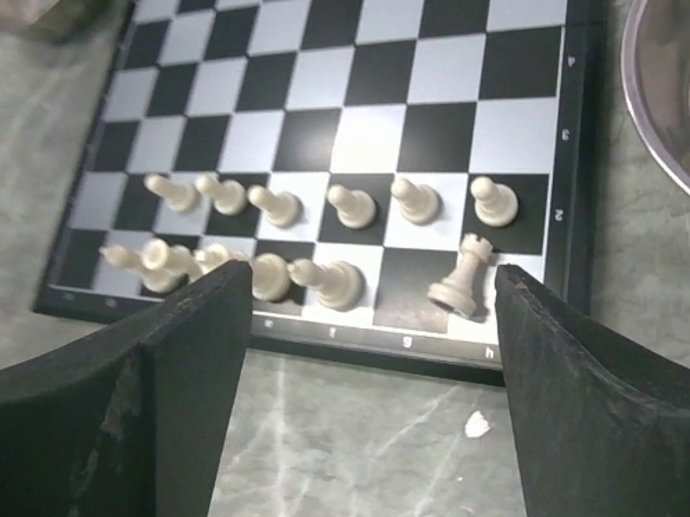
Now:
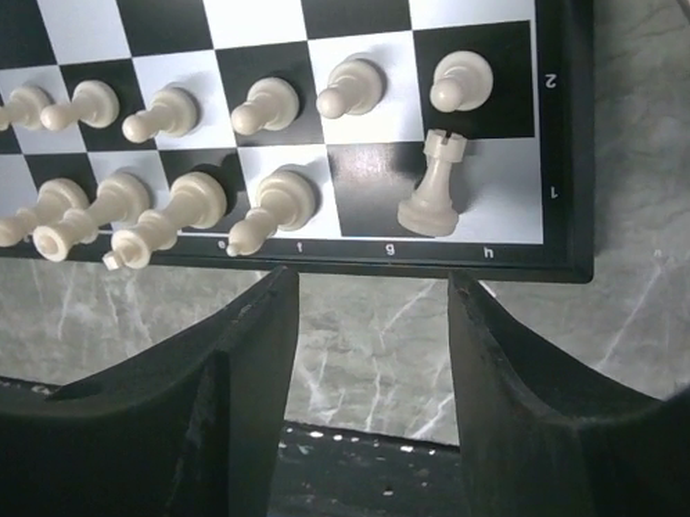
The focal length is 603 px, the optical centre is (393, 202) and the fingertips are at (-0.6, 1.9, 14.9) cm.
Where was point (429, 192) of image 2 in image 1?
[458, 274]
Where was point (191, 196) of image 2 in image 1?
[268, 263]
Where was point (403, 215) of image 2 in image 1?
[433, 290]
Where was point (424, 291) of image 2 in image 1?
[425, 415]
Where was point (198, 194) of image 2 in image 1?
[272, 264]
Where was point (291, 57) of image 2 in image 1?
[380, 183]
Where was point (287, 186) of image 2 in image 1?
[343, 266]
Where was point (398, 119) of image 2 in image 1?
[442, 234]
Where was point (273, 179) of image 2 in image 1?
[335, 262]
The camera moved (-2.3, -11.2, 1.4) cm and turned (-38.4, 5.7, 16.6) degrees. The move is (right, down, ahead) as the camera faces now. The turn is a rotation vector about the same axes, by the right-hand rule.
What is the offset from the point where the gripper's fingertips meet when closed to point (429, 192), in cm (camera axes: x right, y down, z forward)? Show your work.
Match in image 1: (458, 274)
Lens distortion: small
Corrected for the turn = (458, 274) rotated by (38.4, -5.7, -16.6) degrees = (356, -179)
Disparity in y = -179 − 192 = -371 px
Pixels from centre = -179 − 202 = -381 px
Depth = (focal length × move down − pixels from centre × move ahead) ÷ disparity = (603 × (-11.2) − (-381) × 1.4) ÷ (-371) = (-6753.6 − (-533.4)) ÷ (-371) = -6220.2 ÷ (-371) = 16.8 cm
Right of the camera = (x − centre x) × depth ÷ focal length = (429 − 393) × 16.8 ÷ 603 = 1.0 cm
Down from the camera = (y − centre y) × depth ÷ focal length = (192 − 202) × 16.8 ÷ 603 = -0.3 cm
From the fingertips = (right, down, depth) − fingertips = (1.0, -0.3, 16.8) − (-0.6, 1.9, 14.9) = (1.6, -2.2, 1.9) cm
Between the fingers? no
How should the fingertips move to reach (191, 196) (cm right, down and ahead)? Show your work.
Match in image 1: (268, 263)
Lens distortion: small
Corrected for the turn = (268, 263) rotated by (38.4, -5.7, -16.6) degrees = (137, -127)
Disparity in y = -127 − 196 = -323 px
Pixels from centre = -127 − 202 = -329 px
Depth = (focal length × move down − pixels from centre × move ahead) ÷ disparity = (603 × (-11.2) − (-329) × 1.4) ÷ (-323) = (-6753.6 − (-460.6)) ÷ (-323) = -6293 ÷ (-323) = 19.5 cm
Right of the camera = (x − centre x) × depth ÷ focal length = (191 − 393) × 19.5 ÷ 603 = -6.5 cm
Down from the camera = (y − centre y) × depth ÷ focal length = (196 − 202) × 19.5 ÷ 603 = -0.2 cm
From the fingertips = (right, down, depth) − fingertips = (-6.5, -0.2, 19.5) − (-0.6, 1.9, 14.9) = (-5.9, -2.1, 4.6) cm
Between the fingers? no
